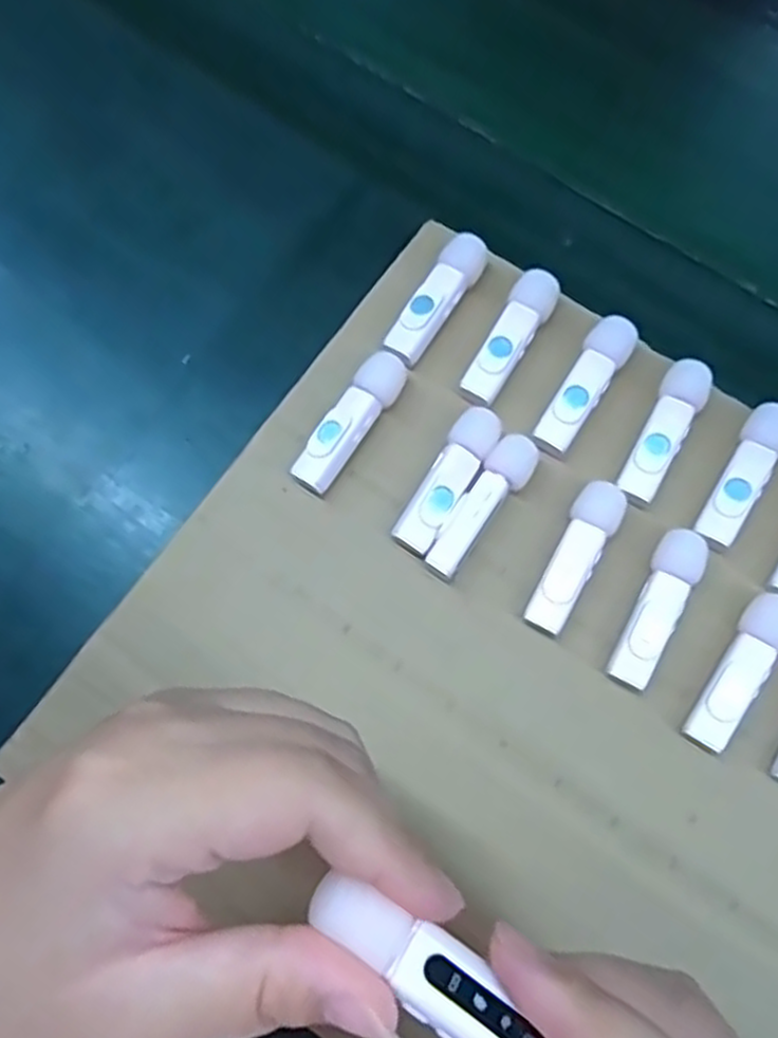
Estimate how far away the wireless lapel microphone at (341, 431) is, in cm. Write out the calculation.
Opposite edges: (398, 357), (303, 485)
Physical size across the view ≈ 6.7 cm
Apparent size = √((398 - 303)² + (485 - 357)²) = 159 px
Focal length ≈ 790 px
Distance = focal length · physical size / apparent size = 790 · 6.7 / 159 = 33.3 cm
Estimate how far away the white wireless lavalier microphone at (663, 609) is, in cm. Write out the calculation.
Opposite edges: (694, 532), (619, 682)
Physical size across the view ≈ 6.6 cm
Apparent size = √((694 - 619)² + (682 - 532)²) = 168 px
Distance = focal length · physical size / apparent size = 790 · 6.6 / 168 = 31.0 cm
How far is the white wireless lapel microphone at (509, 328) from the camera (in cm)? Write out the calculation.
Opposite edges: (547, 271), (475, 398)
Physical size across the view ≈ 6.2 cm
Apparent size = √((547 - 475)² + (398 - 271)²) = 146 px
Distance = focal length · physical size / apparent size = 790 · 6.2 / 146 = 33.5 cm
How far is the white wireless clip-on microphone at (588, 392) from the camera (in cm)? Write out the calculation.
Opposite edges: (627, 319), (541, 445)
Physical size across the view ≈ 6.4 cm
Apparent size = √((627 - 541)² + (445 - 319)²) = 153 px
Distance = focal length · physical size / apparent size = 790 · 6.4 / 153 = 33.0 cm
